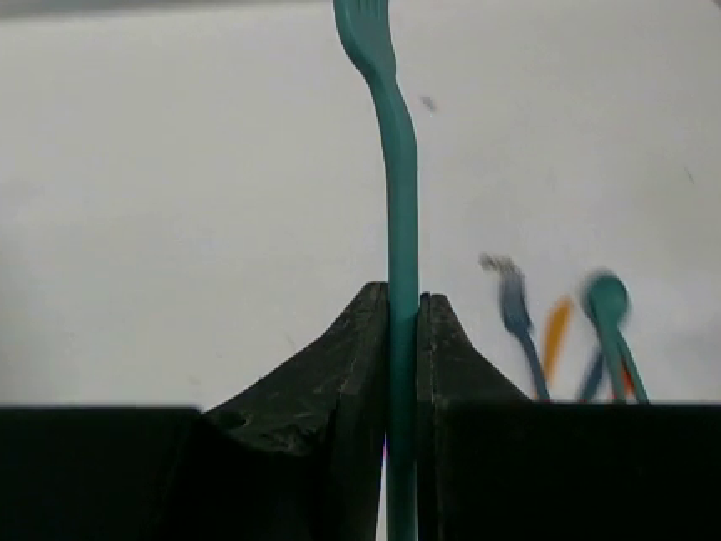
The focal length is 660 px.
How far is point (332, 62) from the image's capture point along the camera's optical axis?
57.7 cm

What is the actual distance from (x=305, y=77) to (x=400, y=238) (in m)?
0.461

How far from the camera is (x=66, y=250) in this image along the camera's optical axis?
430 mm

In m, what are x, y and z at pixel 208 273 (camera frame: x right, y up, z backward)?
(-0.099, -0.002, -0.445)

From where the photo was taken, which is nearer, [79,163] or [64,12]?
[79,163]

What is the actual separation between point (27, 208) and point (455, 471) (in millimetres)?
462

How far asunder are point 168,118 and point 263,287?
15.7cm

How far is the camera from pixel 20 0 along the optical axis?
0.534 metres

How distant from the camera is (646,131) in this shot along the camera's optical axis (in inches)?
25.35

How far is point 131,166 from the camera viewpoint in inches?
18.62

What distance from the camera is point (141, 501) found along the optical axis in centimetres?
3.8

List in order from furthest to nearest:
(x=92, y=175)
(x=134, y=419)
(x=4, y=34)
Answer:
(x=4, y=34) → (x=92, y=175) → (x=134, y=419)

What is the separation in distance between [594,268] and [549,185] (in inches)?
3.43

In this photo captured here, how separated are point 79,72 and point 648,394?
48.9 cm

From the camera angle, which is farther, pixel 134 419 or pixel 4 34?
pixel 4 34

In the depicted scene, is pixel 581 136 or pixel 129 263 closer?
pixel 129 263

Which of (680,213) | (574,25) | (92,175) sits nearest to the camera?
(92,175)

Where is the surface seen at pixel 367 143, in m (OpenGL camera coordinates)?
(0.006, 0.105, -0.538)

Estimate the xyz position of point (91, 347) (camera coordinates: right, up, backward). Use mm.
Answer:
(-156, -44, -403)

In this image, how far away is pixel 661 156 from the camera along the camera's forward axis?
0.629 metres

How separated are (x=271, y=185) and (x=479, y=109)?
0.719 ft

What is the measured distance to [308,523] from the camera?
0.064m

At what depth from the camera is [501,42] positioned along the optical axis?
0.657 m
